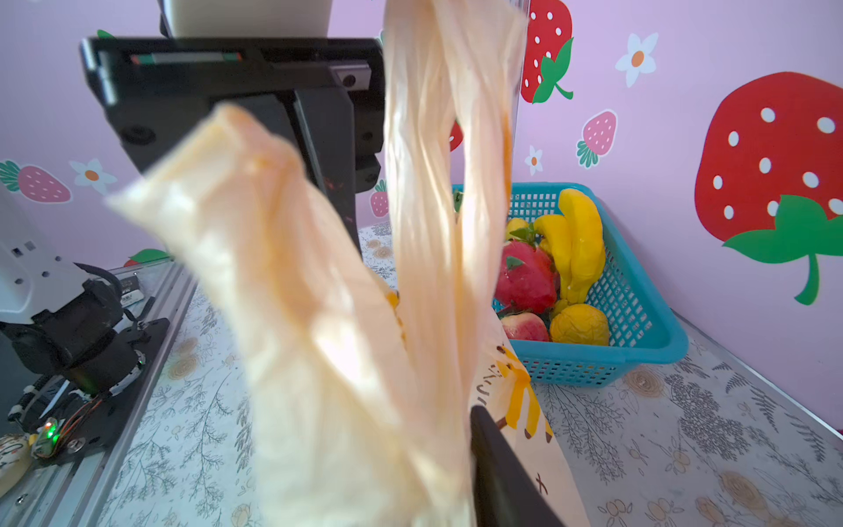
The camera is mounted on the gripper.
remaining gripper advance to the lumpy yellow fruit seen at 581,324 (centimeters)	21.0
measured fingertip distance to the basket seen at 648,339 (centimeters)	31.7
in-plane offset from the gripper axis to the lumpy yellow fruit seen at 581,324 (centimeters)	right 19.5, then down 13.3
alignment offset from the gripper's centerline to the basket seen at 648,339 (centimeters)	right 24.0, then down 11.9
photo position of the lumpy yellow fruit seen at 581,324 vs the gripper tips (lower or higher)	higher
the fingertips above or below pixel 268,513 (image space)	above
